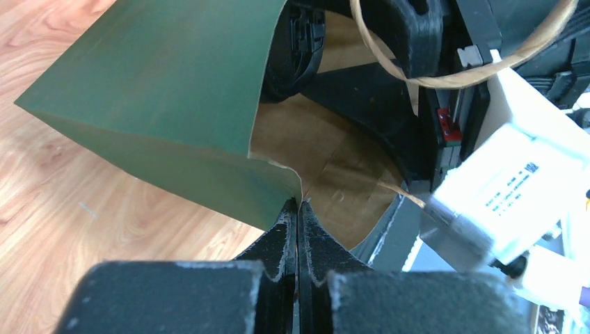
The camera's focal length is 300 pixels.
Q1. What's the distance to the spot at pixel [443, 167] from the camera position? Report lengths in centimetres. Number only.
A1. 15.9

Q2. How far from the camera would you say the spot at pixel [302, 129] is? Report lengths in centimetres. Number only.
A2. 24.3

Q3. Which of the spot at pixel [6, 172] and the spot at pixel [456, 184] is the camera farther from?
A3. spot at pixel [6, 172]

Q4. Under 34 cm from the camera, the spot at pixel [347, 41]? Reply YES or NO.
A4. YES

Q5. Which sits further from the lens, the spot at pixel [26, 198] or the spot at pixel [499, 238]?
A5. spot at pixel [26, 198]

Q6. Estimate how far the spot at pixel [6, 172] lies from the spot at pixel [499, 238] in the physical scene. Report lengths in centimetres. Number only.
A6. 38.9

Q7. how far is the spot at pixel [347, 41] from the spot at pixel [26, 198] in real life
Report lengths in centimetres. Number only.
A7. 33.1

